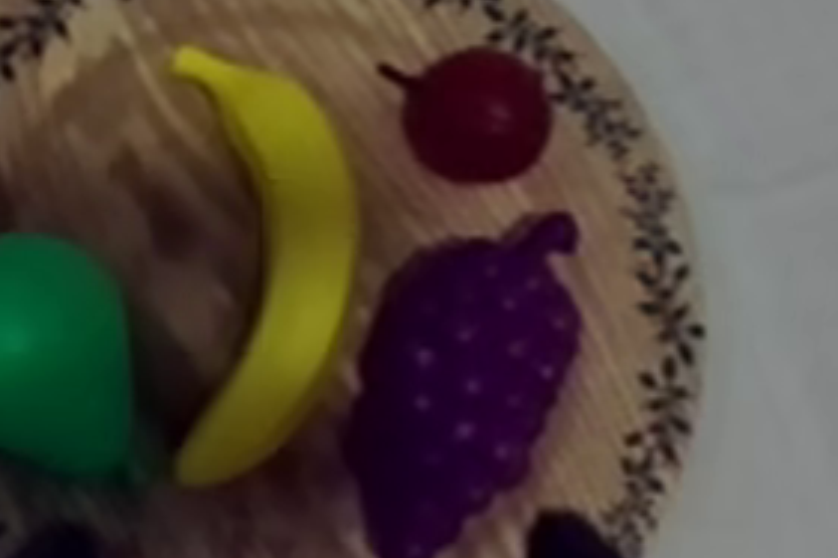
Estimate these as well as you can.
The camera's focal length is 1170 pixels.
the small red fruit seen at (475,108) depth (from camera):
37.9 cm.
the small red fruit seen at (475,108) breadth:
5.0 cm.
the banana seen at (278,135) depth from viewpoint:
37.5 cm.
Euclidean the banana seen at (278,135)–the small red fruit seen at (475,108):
6.6 cm.
